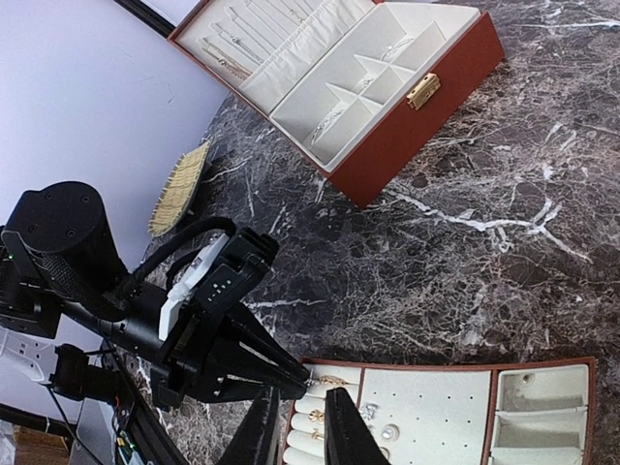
### Test item: indicate whether the box seen at (x=354, y=104) is located left or right of the gripper. Answer in JSON.
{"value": "right"}

### In the gripper's frame, where vertically is the box seen at (x=354, y=104) compared with the gripper's line of pointing? Give it in inches. Answer in JSON. Count up as positive.
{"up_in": 2.7}

### How far must the end effector move forward until its tips are level with the box seen at (x=354, y=104)? Give it in inches. Answer in JSON.
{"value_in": 11.9}

